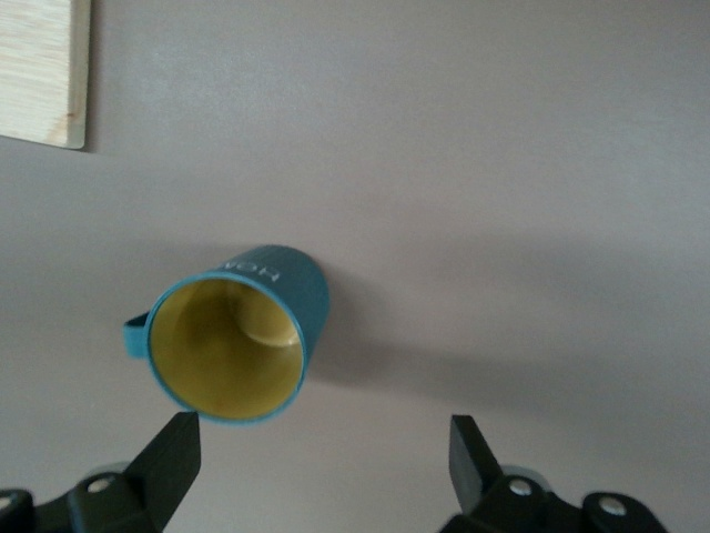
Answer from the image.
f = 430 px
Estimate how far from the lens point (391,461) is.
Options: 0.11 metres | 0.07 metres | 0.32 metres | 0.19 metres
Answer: 0.32 metres
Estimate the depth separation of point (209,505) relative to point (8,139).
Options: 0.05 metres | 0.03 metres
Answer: 0.05 metres
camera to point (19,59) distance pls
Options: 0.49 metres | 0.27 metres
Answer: 0.27 metres
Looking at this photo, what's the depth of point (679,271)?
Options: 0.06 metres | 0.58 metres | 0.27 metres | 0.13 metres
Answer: 0.27 metres
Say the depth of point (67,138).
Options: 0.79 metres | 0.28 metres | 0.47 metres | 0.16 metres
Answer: 0.28 metres
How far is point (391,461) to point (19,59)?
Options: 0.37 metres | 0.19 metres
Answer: 0.37 metres
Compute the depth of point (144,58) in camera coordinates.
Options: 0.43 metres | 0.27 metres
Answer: 0.27 metres
